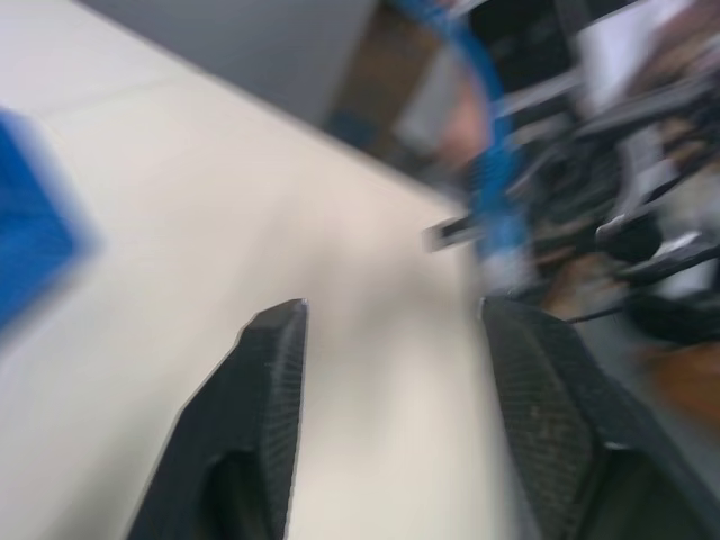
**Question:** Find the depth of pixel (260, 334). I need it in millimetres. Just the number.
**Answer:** 79

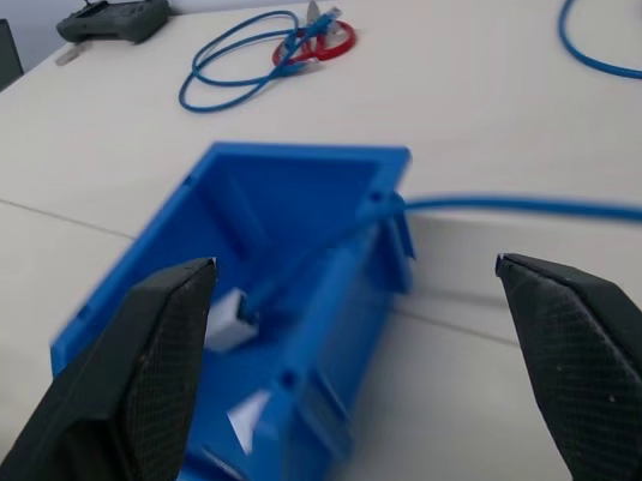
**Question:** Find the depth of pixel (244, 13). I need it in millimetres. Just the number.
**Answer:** 651

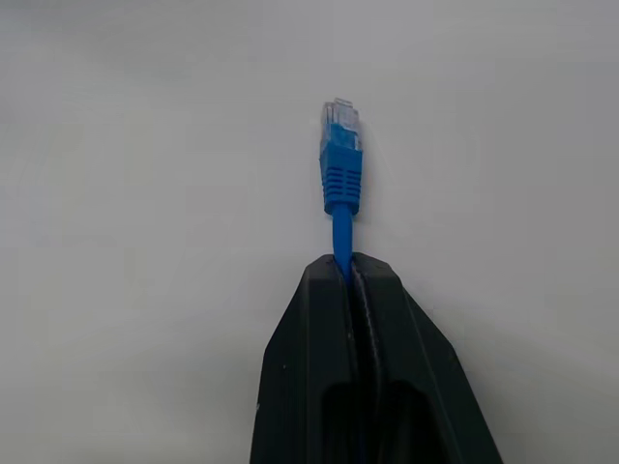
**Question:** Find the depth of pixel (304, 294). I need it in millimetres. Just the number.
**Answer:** 74

